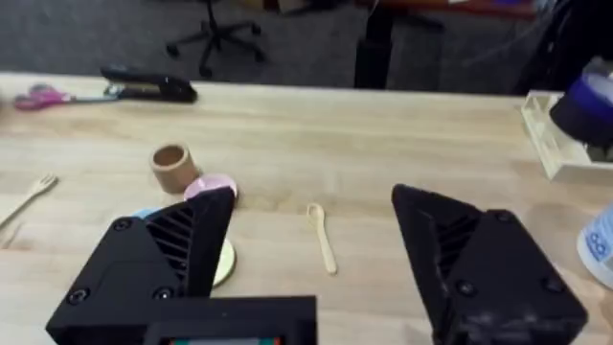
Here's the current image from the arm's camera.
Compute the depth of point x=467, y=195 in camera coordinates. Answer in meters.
0.535 m
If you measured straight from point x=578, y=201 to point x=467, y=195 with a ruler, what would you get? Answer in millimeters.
165 mm
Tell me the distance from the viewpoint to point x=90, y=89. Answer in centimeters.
72.1 cm
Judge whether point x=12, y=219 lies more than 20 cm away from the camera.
yes
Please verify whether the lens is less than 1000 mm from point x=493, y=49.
no
